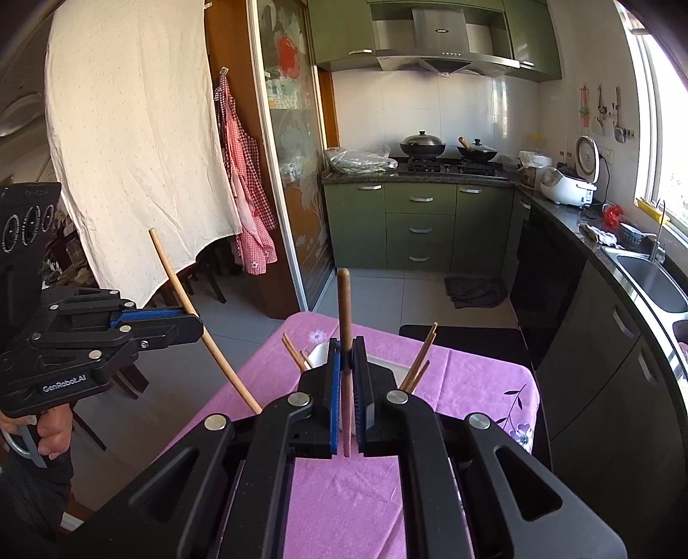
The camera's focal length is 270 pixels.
[request] How far does the spot at (420,170) lie from the point of view of this shot (m)? Return JSON.
[reply] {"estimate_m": 1.61}
[request] Is the camera more than 2 meters away from the spot at (153,413)? Return JSON.
[reply] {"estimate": false}
[request] Estimate how far from the lens the spot at (234,197) is. I need it in m. Return JSON.
[reply] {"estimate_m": 1.15}
